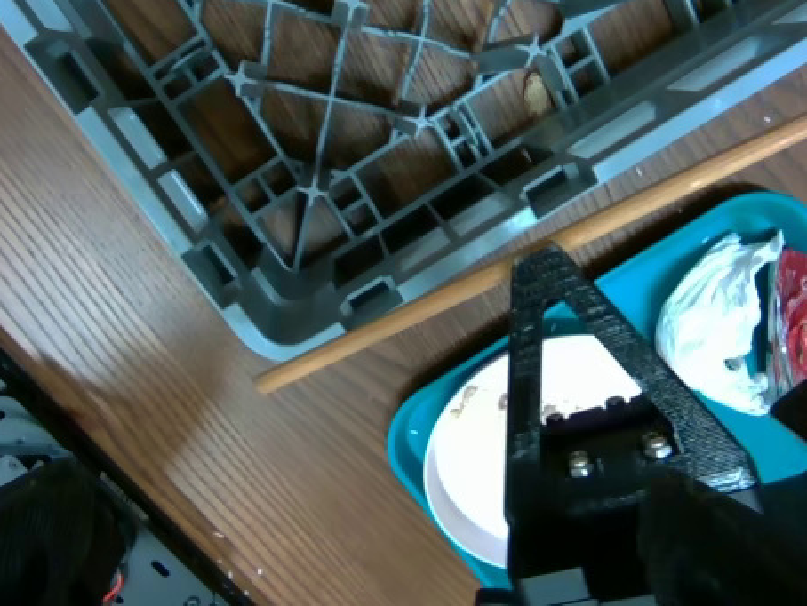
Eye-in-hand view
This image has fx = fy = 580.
Quick sanity check: is the white plate at x=585, y=375 closer than 0.5 m to the end effector tips?
yes
Distance from the jaw tips to the grey lattice rack at x=292, y=295 along the approach axis?
0.200 m
To center the gripper on the grey lattice rack at x=292, y=295, go left or right?
left
